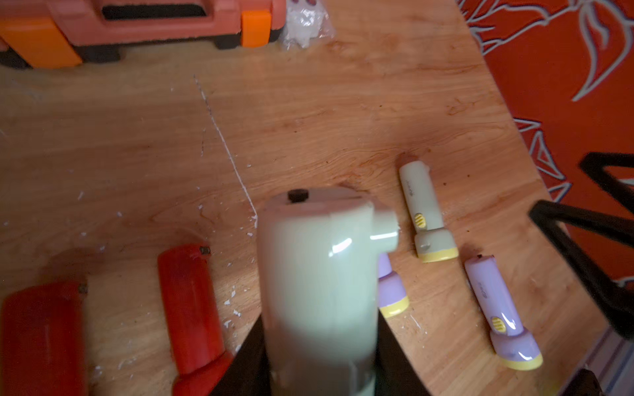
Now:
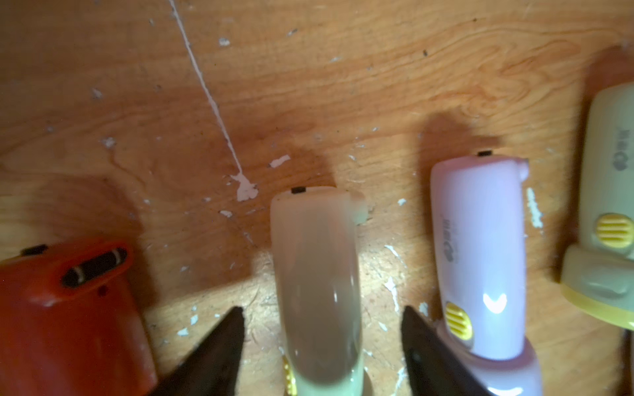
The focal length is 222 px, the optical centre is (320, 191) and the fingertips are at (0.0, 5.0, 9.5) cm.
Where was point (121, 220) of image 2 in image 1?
[201, 241]
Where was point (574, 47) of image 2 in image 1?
[386, 154]
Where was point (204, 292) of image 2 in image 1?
[239, 277]
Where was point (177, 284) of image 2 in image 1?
[225, 273]
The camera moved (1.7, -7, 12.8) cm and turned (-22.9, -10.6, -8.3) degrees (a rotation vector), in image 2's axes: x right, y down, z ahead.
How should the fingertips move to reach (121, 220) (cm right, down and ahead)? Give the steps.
Same point in image 1: (201, 241)
Lens distortion: small
Corrected for the turn = (201, 241) rotated by (22.9, 10.6, 8.3) degrees = (250, 137)
Parallax in x = 250 - 121 = 129 px
Pixels from centre = 250 - 320 = -70 px
Depth = (focal length × move right - pixels from centre × move ahead) / parallax = (222 × 1.7 - (-70) × 12.8) / 129 = (377.4 - (-896)) / 129 = 1273.4 / 129 = 9.9 cm
Right of the camera = (x - centre x) × depth / focal length = (121 - 320) × 9.9 / 222 = -8.9 cm
Down from the camera = (y - centre y) × depth / focal length = (220 - 191) × 9.9 / 222 = 1.3 cm
From the fingertips = (right, down, depth) - fingertips = (-8.9, 1.3, 9.9) - (0.0, 5.0, 9.5) = (-8.9, -3.7, 0.4) cm
Would the fingertips close on that exact spot? no
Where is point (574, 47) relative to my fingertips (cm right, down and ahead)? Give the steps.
Same point in image 1: (386, 154)
Lens distortion: small
Corrected for the turn = (386, 154) rotated by (22.9, 10.6, 8.3) degrees = (464, 59)
Parallax in x = 464 - 574 = -110 px
Pixels from centre = 464 - 320 = 144 px
Depth = (focal length × move right - pixels from centre × move ahead) / parallax = (222 × 1.7 - 144 × 12.8) / (-110) = (377.4 - 1843.2) / (-110) = -1465.8 / (-110) = 13.3 cm
Right of the camera ≈ 15.3 cm
Down from the camera ≈ -8.1 cm
From the fingertips = (right, down, depth) - fingertips = (15.3, -8.1, 13.3) - (0.0, 5.0, 9.5) = (15.3, -13.1, 3.8) cm
Would the fingertips close on that exact spot? no
